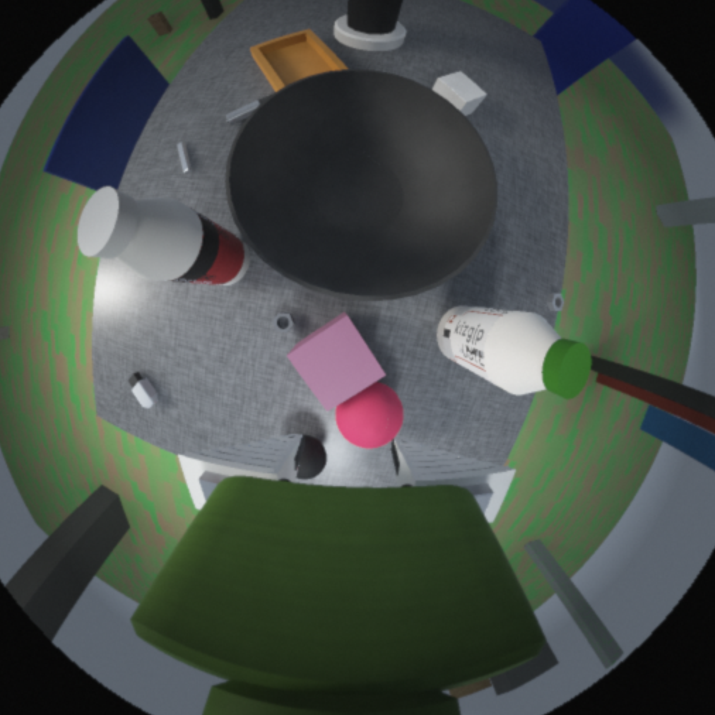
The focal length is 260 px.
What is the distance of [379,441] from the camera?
0.19 metres

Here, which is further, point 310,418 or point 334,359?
point 310,418

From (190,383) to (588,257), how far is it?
1.74m

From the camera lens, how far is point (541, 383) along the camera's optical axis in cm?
11.9

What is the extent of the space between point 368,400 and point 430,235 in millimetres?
143

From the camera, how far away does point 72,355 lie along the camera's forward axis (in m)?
0.84

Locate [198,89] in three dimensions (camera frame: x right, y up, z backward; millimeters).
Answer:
(-185, 313, -145)

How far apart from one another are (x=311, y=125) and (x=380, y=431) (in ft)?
0.85

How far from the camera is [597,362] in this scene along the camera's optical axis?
99.1 centimetres

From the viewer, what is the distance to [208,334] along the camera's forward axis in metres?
0.22

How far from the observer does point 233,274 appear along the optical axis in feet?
0.61

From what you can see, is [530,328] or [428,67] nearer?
[530,328]

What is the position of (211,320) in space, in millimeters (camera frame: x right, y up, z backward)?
(-135, 33, -213)

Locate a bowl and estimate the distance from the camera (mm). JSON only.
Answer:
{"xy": [362, 185], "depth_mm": 195}

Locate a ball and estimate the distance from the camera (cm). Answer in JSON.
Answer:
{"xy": [370, 416], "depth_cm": 18.7}

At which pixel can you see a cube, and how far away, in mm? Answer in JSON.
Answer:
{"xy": [335, 362], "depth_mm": 180}

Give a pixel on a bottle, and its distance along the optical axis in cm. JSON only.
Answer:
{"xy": [515, 351], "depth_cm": 12.9}

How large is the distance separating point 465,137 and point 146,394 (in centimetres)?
38.0

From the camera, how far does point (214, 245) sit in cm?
13.3

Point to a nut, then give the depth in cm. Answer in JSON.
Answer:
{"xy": [277, 325], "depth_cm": 21.2}

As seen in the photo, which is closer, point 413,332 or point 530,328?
point 530,328

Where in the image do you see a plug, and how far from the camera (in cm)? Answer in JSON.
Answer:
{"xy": [143, 390], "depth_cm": 20.5}

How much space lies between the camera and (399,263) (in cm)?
19.5
